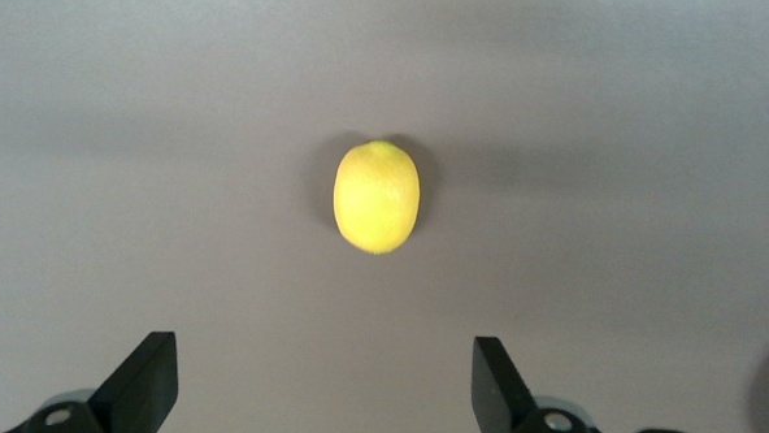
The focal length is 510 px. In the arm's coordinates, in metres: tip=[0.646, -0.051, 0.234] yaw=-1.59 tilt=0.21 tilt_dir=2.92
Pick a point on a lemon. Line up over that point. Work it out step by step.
Lemon: pixel (377, 198)
Going straight down, the gripper lands at: (353, 181)
Error right in the picture ≈ 0.016 m
Error up in the picture ≈ -0.012 m
Picture right, in the arm's axes = (cos(yaw), sin(yaw)) = (cos(-1.59), sin(-1.59)) = (-0.019, -1.000)
Picture up, in the arm's axes = (-sin(yaw), cos(yaw)) = (1.000, -0.019)
Move = error right × picture right + error up × picture up = 0.016 × (-0.019, -1.000) + (-0.012) × (1.000, -0.019) = (-0.012, -0.016) m
Target = tip + move = (0.646, -0.051) + (-0.012, -0.016) = (0.634, -0.067) m
Distance to move = √((-0.012)² + (-0.016)²) = 0.02000 m
Lined up before moving (within 0.02 m)? 0.02000 ≥ 0.02, so no
